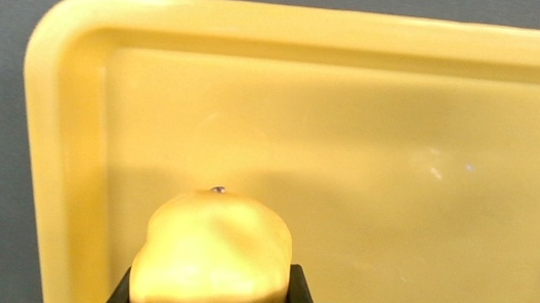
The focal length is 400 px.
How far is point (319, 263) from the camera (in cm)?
21.8
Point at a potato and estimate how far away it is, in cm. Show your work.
Position in the image: (209, 287)
Edges: (129, 291), (287, 291)
Size in pixels = 287 - 129 = 158 px
Real size ≈ 5.4 cm
Depth = focal length × real size / size in pixels = 400 × 5.4 / 158 = 13.7 cm
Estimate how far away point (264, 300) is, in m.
0.13
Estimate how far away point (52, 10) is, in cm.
15.6
